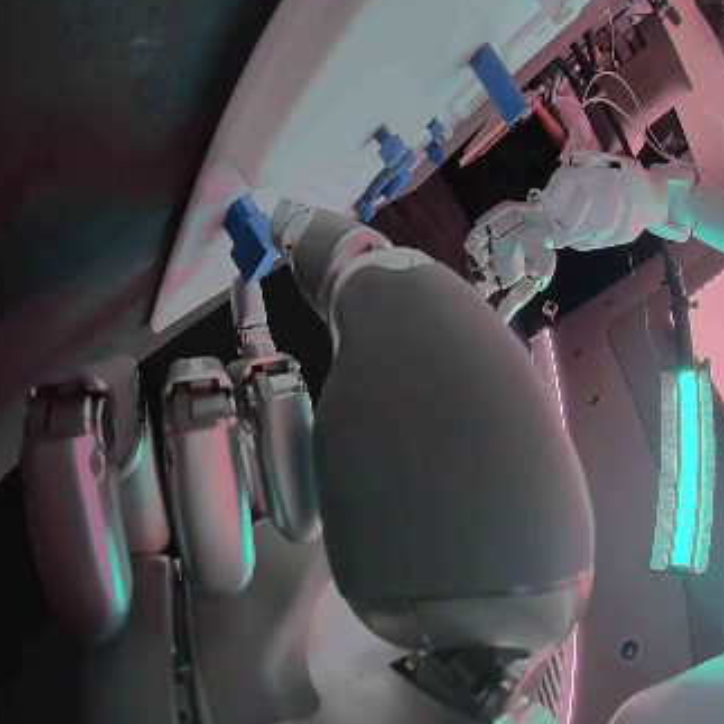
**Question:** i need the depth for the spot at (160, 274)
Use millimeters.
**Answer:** about 133 millimeters

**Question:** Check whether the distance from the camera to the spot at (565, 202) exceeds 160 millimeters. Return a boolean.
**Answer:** true

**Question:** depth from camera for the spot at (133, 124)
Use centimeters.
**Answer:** about 5.5 centimeters

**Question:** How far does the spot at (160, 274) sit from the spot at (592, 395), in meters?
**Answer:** about 2.465 meters

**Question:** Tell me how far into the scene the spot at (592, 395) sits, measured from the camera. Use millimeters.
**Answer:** about 1833 millimeters

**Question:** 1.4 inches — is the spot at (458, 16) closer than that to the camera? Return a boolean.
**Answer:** false

